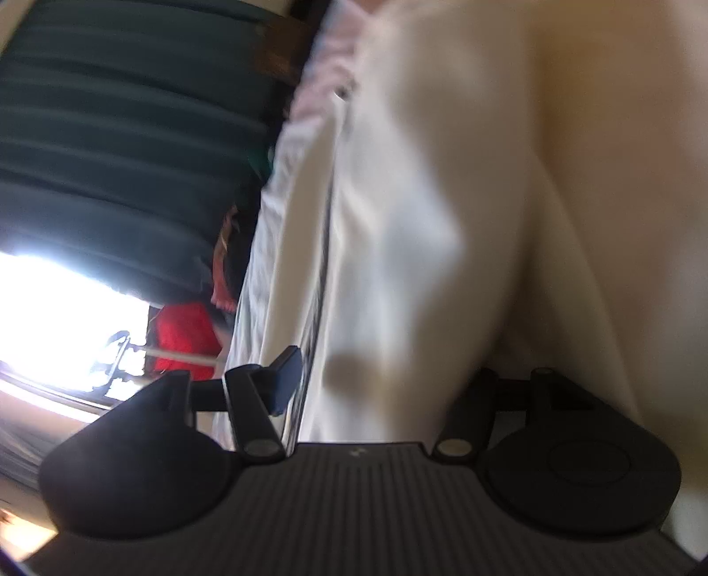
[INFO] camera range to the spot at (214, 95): 125.7 centimetres
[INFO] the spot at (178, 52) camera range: 112.6 centimetres
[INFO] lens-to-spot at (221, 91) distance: 126.7 centimetres
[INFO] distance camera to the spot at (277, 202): 45.0 centimetres
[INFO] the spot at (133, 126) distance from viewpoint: 111.0 centimetres
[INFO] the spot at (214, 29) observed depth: 117.7 centimetres
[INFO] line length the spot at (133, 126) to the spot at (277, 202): 125.8 centimetres
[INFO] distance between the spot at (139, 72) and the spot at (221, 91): 45.0 centimetres
